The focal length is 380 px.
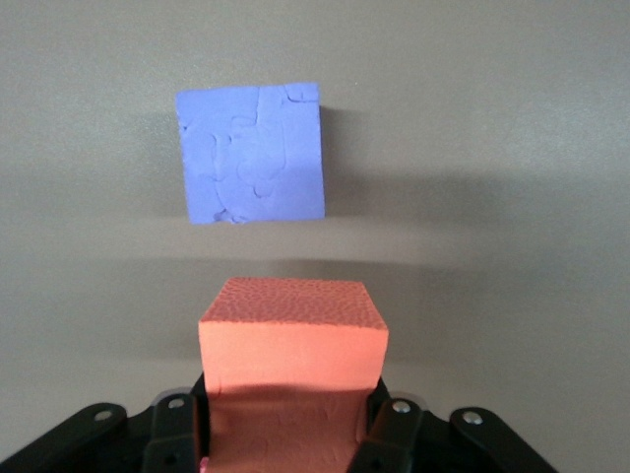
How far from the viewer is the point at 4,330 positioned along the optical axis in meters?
0.247

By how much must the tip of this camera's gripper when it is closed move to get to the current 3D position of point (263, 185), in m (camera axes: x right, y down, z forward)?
(-0.014, -0.087, 0.005)

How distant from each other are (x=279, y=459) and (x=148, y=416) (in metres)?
0.046

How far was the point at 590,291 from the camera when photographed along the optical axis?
24.2cm

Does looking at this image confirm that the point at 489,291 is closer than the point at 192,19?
No

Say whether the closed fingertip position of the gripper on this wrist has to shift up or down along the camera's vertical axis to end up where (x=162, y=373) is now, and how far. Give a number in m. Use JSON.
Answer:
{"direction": "down", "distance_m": 0.027}

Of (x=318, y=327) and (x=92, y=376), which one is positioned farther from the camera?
(x=92, y=376)

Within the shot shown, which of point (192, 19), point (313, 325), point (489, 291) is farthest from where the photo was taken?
point (489, 291)

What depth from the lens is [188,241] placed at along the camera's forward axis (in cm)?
23.5

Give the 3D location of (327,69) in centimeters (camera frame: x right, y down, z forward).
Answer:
(0.5, -9.7, 21.5)

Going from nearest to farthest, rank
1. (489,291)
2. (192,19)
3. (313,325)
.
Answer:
(313,325) < (192,19) < (489,291)

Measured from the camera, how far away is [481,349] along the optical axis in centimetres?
25.1

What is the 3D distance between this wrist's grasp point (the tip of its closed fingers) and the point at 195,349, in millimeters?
112

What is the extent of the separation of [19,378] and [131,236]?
0.130m

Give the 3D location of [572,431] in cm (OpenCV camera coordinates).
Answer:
(17.7, 13.2, 26.3)

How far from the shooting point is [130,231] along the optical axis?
0.767ft

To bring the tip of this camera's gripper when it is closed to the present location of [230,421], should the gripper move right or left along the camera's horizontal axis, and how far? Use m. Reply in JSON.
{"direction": "left", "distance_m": 0.018}

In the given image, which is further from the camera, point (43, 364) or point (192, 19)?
point (43, 364)

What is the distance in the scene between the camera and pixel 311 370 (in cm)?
12.1

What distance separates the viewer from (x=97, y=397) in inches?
10.15

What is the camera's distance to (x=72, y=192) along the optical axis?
22.9cm

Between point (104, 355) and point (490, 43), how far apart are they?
0.305 m

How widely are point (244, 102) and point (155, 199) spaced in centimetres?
10.1

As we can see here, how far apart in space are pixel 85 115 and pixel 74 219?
6.2 cm

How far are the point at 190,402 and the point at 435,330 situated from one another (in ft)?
0.576

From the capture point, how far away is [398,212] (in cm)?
23.2

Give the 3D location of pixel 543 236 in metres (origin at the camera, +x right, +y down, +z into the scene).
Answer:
(0.140, -0.003, 0.235)
